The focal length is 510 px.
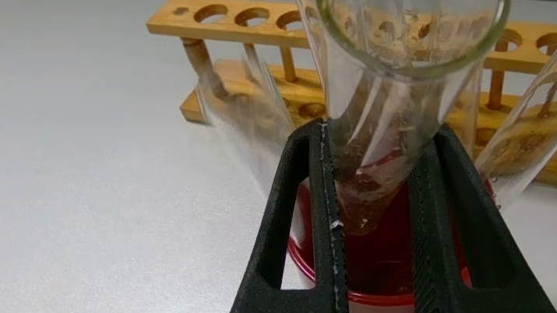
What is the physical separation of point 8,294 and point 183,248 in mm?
102

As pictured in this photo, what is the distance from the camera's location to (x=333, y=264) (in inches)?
4.58

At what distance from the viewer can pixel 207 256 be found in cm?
30.3

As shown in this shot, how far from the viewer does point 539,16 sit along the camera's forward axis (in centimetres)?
41.1

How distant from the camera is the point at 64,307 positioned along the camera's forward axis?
11.64 inches

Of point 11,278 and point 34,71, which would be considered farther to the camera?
point 34,71

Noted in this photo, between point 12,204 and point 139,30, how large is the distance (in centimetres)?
23.2

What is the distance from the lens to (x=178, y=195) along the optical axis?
1.131 ft

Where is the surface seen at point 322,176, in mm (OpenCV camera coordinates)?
(13, 6, 143)

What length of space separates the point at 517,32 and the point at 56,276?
296mm

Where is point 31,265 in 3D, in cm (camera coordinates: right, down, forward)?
(-14.9, 6.7, 32.3)

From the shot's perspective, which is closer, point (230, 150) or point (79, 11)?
point (230, 150)

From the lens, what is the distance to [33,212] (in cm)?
35.7

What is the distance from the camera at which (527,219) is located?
10.77 inches

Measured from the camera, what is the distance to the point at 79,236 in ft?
1.095

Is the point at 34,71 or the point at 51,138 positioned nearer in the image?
the point at 51,138
